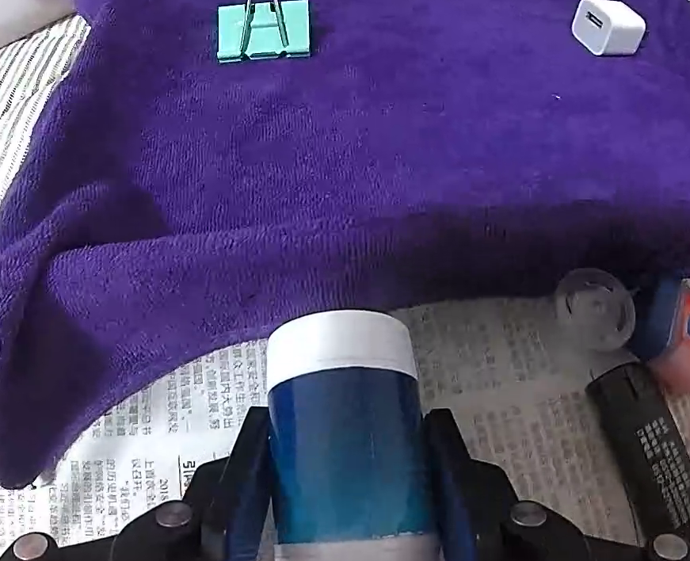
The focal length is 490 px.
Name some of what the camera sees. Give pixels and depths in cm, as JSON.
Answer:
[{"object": "white charger cube", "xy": [608, 28], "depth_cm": 19.8}, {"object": "purple towel", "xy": [397, 161], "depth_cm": 16.8}, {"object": "teal binder clip", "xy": [266, 30], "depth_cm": 19.4}]

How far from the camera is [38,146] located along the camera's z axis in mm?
130

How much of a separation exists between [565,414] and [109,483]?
5.13 inches

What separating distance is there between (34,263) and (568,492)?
151mm

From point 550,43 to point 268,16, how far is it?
14.3 cm

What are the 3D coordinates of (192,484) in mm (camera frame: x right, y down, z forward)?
(-30, 40, 86)

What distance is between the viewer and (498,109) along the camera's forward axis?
18.4cm

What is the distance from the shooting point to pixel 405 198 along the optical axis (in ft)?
0.52

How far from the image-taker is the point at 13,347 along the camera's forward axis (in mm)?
97

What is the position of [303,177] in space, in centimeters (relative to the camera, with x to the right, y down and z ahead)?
(-1.4, -3.5, 16.4)

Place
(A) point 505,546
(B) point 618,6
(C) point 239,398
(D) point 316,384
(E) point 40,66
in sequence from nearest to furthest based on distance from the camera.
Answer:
1. (A) point 505,546
2. (D) point 316,384
3. (C) point 239,398
4. (B) point 618,6
5. (E) point 40,66

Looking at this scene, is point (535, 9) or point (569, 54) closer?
point (569, 54)

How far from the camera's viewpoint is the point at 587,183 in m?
0.17

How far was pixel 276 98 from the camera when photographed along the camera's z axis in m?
0.18

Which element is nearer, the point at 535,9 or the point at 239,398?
the point at 239,398

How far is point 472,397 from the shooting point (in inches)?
5.10

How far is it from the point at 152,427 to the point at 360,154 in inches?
4.45

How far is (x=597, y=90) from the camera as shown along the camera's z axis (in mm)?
196
